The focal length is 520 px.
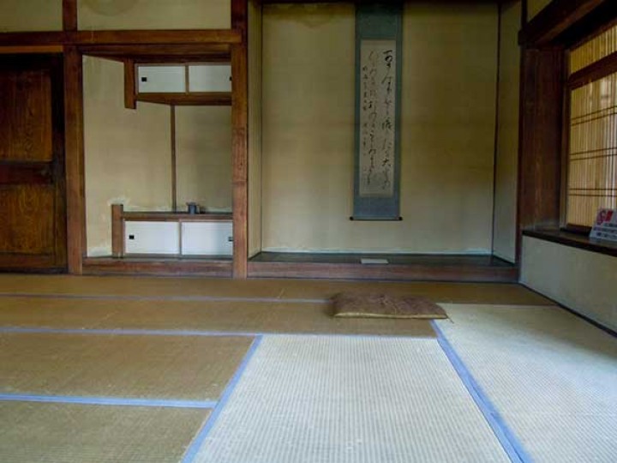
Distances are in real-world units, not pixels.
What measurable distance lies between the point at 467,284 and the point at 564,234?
940mm

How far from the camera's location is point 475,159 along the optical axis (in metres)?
5.76

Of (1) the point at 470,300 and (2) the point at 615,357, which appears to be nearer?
(2) the point at 615,357

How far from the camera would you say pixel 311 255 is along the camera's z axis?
18.5 feet

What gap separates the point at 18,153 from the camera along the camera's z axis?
5.16 metres

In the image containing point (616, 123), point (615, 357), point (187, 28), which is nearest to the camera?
point (615, 357)

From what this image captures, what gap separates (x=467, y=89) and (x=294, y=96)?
6.28 feet

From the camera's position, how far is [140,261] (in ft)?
16.9

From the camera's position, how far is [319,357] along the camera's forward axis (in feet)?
8.64

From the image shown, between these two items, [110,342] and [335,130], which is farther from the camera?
[335,130]

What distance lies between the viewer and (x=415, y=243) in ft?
19.3

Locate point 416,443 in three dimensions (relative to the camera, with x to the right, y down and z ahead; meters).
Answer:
(0.37, 0.71, 1.75)

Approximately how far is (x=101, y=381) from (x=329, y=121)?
165 inches

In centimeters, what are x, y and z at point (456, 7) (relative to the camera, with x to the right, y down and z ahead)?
(161, -244, 566)

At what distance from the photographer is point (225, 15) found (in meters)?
4.95

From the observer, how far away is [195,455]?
1.67m

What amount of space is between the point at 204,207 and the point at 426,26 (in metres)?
3.22

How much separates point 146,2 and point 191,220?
2.18m

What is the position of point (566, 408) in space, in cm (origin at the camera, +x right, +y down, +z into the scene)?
(101, 69, 204)

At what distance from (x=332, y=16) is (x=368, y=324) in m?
3.87

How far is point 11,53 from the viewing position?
511 centimetres

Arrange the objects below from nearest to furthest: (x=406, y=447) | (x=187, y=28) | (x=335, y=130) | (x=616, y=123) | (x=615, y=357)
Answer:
(x=406, y=447) → (x=615, y=357) → (x=616, y=123) → (x=187, y=28) → (x=335, y=130)

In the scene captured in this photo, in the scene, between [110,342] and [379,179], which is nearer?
[110,342]
